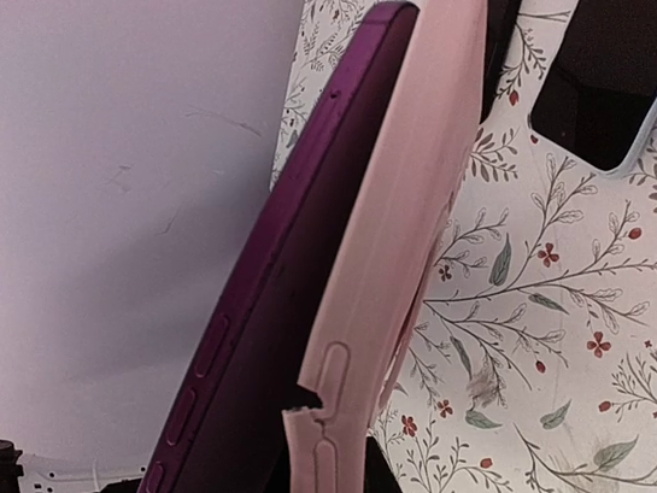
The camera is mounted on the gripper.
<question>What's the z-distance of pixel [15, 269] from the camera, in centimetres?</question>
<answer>47.5 cm.</answer>
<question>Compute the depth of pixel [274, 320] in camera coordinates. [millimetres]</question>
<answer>63 mm.</answer>
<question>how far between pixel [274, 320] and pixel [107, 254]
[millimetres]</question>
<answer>580 mm.</answer>
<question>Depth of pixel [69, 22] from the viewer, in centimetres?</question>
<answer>42.2 cm.</answer>
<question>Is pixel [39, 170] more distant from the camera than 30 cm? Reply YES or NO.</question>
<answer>YES.</answer>
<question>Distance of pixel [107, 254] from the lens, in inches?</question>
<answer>21.6 in.</answer>
